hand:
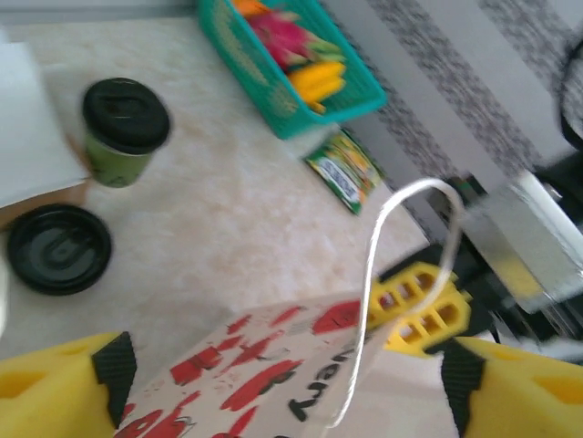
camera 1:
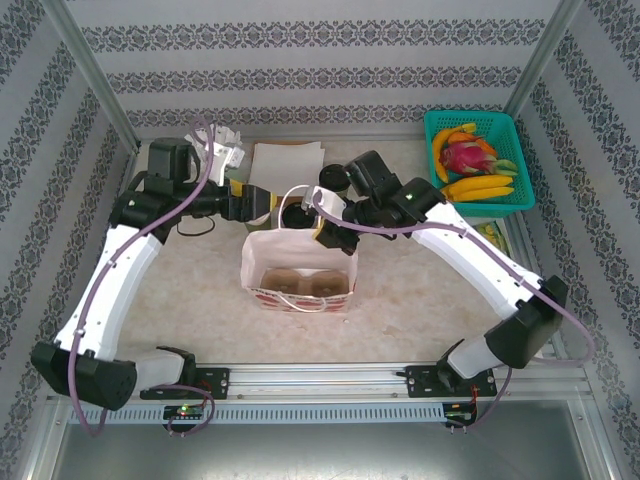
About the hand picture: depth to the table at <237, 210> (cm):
52.2
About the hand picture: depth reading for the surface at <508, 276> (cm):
13.0
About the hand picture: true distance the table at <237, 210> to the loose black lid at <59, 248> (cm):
23.2
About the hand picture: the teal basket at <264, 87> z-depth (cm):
60.3
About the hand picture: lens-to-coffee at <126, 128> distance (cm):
34.0
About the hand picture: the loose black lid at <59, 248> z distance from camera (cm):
35.9
